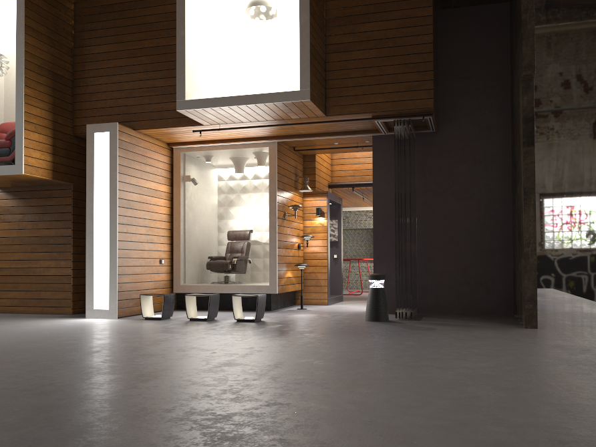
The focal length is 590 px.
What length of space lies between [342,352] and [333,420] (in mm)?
2443

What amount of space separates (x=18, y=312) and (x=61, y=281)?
3.34ft

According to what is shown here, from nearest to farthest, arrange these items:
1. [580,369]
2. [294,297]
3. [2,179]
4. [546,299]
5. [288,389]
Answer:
[288,389]
[580,369]
[2,179]
[294,297]
[546,299]

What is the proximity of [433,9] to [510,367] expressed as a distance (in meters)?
5.98

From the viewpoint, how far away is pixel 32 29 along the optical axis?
9.40m

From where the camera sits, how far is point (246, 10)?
9246 millimetres

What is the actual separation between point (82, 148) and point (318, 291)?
16.9 ft

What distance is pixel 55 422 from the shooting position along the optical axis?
313cm

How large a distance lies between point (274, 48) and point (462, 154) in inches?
142

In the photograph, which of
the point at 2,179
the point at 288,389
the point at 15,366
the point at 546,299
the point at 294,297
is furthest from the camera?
the point at 546,299

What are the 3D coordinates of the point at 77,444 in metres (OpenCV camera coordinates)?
(-1.03, 1.03, 2.74)

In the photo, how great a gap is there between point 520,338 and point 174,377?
3.99 m

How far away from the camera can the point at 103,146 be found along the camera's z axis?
9.48 metres

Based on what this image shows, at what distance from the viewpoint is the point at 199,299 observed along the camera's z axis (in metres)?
11.0

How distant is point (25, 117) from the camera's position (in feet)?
30.0

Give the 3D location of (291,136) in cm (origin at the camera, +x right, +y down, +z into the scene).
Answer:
(-11, -149, 1029)

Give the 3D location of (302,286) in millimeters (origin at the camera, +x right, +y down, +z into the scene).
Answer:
(81, 1181, 10952)

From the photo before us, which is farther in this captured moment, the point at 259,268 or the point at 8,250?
the point at 259,268

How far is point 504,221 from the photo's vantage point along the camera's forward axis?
9504 mm

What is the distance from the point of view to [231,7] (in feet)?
34.2

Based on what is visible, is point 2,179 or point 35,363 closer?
point 35,363

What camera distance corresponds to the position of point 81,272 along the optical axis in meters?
10.3

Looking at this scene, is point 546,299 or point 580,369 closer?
point 580,369
